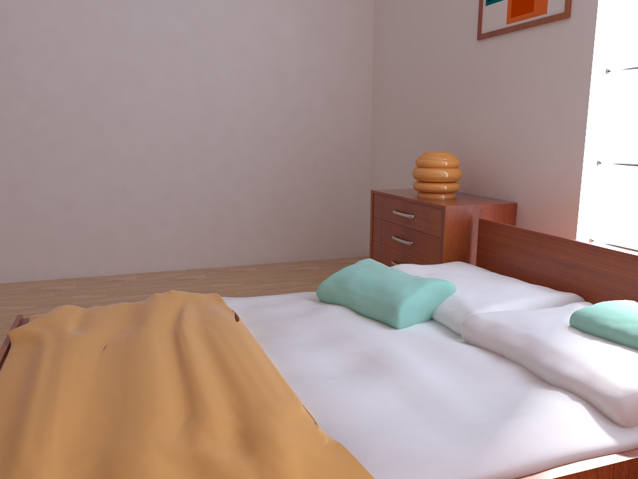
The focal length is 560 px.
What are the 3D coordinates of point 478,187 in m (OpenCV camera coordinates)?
(0.86, -0.28, 3.07)

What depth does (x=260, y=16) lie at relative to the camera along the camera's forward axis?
3851 millimetres

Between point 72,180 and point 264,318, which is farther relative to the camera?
point 72,180

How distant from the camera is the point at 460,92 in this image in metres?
3.17

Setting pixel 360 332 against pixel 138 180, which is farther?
pixel 138 180

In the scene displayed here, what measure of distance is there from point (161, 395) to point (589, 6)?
2.20m

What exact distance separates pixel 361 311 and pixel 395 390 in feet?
1.86

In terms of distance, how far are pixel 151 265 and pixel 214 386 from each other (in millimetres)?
2673

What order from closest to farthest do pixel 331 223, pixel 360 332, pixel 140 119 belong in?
pixel 360 332 → pixel 140 119 → pixel 331 223

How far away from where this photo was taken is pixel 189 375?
1.44m

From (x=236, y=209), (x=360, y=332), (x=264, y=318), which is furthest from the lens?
(x=236, y=209)

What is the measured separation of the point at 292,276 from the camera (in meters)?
3.82

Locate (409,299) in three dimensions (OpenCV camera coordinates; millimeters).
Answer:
(307, 202, 1919)

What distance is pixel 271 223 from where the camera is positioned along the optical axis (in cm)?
414

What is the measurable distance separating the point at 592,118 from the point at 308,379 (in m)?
1.70

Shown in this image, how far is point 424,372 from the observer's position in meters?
1.53

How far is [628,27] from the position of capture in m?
2.34

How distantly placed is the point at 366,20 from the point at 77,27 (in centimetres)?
197

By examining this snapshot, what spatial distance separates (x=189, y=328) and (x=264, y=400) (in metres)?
0.58

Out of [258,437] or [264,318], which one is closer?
[258,437]

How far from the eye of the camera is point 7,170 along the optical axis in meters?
3.49

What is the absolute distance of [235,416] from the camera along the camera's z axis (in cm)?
124

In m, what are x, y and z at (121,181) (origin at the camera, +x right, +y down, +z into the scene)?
(-1.31, -0.39, 3.73)
